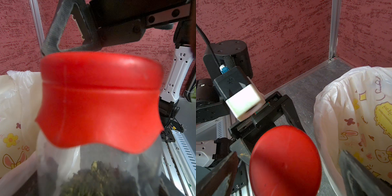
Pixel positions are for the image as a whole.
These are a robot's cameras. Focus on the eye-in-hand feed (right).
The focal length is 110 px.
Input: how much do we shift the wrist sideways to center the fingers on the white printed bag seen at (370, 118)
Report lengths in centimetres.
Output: Roughly 20 cm right for the white printed bag seen at (370, 118).
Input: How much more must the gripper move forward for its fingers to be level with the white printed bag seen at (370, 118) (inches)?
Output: Close to 6 in.
